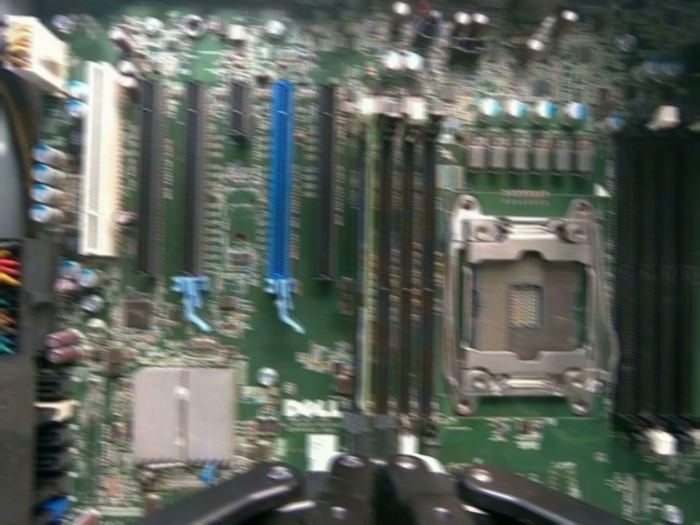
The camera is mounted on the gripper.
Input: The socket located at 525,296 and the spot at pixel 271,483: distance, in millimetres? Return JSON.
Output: {"value_mm": 157}
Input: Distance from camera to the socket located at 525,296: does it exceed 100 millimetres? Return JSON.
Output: {"value": true}
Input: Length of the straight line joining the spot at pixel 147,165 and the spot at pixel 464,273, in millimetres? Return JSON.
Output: {"value_mm": 155}
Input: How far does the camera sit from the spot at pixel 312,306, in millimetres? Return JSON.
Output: {"value_mm": 203}
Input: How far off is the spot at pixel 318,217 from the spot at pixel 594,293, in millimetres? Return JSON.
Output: {"value_mm": 136}
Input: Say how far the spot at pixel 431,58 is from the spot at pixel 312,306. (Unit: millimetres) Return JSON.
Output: {"value_mm": 133}
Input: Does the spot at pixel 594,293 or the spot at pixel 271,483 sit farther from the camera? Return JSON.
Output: {"value": "spot at pixel 594,293"}
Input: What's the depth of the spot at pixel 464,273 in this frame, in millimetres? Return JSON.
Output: {"value_mm": 203}
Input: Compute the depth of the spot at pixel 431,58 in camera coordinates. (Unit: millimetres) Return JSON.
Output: {"value_mm": 207}
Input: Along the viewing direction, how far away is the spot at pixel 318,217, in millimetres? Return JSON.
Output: {"value_mm": 200}
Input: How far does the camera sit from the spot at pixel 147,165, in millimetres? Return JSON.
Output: {"value_mm": 195}
